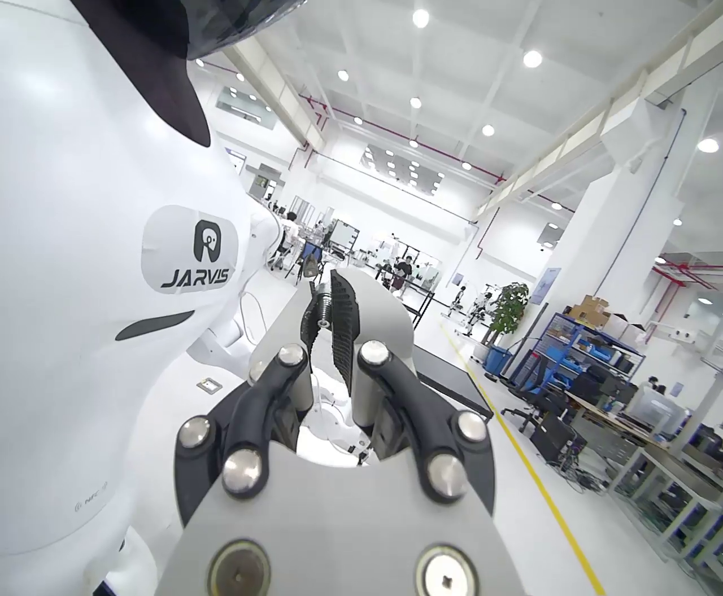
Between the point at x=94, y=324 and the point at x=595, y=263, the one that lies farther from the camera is the point at x=595, y=263.
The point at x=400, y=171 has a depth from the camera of 27 ft.
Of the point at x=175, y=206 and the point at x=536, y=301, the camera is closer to the point at x=175, y=206.
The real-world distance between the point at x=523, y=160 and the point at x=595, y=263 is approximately 12 ft.
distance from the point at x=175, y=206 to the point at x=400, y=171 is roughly 29 ft
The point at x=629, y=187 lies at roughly 14 ft from the camera.
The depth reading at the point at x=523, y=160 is 22 ft.
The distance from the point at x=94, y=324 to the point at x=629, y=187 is 22 ft.
